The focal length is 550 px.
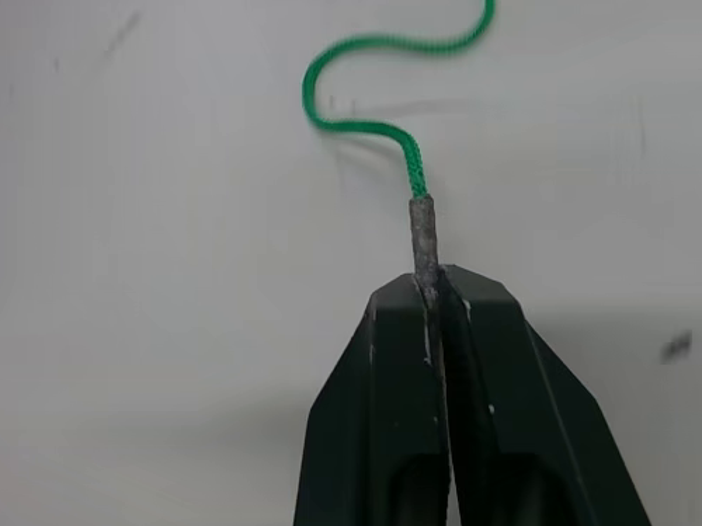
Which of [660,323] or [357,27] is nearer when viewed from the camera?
[660,323]

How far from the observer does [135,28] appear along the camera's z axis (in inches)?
5.95

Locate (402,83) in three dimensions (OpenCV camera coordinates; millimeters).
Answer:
(12, -44, 132)

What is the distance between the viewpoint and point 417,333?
7.3 cm

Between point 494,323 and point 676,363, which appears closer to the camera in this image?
point 494,323

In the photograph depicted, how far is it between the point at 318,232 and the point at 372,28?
0.06 metres

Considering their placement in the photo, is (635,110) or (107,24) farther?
(107,24)

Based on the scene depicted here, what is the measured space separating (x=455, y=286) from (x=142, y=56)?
0.371 ft

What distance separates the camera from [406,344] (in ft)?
0.23

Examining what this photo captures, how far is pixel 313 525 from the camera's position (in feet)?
0.19

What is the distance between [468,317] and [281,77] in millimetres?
91

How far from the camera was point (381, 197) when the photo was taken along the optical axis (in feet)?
0.41

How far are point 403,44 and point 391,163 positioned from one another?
0.108 ft

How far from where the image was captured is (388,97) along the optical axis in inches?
5.18

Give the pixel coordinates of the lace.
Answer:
(310, 87)

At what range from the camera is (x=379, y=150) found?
0.13 m

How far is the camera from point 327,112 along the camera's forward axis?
13.3cm

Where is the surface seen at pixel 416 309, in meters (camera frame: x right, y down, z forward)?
(0.009, 0.006, 0.078)
